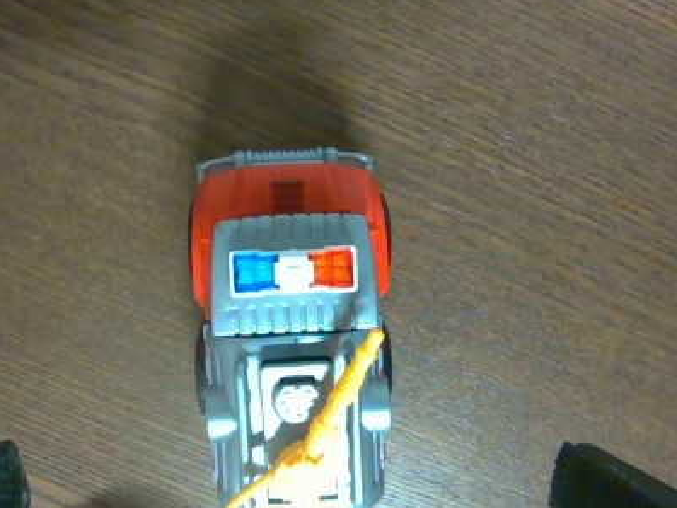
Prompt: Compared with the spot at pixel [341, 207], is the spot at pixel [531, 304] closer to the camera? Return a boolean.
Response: false

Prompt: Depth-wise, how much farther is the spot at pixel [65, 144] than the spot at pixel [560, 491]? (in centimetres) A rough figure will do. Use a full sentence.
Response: Taking the spot at pixel [560, 491] as the reference, the spot at pixel [65, 144] is farther away by 10cm.

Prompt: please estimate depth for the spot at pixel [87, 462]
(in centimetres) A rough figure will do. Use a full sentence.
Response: Judging by eye, the spot at pixel [87, 462] is 20cm from the camera.

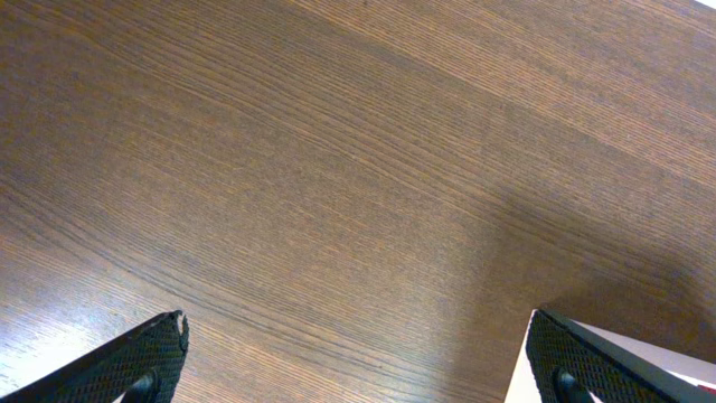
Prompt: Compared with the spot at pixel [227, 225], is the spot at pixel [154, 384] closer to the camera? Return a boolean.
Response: true

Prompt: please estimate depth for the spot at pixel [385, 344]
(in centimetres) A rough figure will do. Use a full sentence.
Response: Judging by eye, the spot at pixel [385, 344] is 31cm from the camera.

